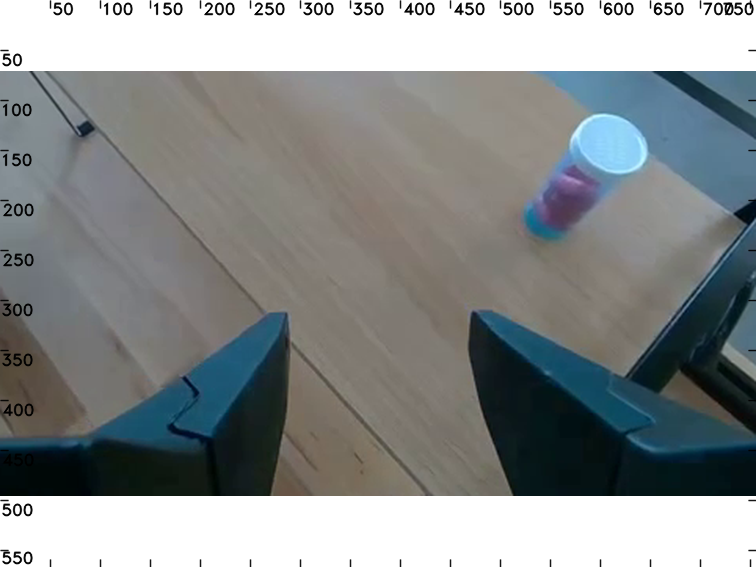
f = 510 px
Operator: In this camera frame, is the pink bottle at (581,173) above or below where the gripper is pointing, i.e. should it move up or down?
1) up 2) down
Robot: 1
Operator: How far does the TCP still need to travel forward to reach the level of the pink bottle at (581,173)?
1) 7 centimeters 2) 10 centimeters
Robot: 2
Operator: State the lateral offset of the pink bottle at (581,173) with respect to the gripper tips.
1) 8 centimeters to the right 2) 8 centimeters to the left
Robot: 1
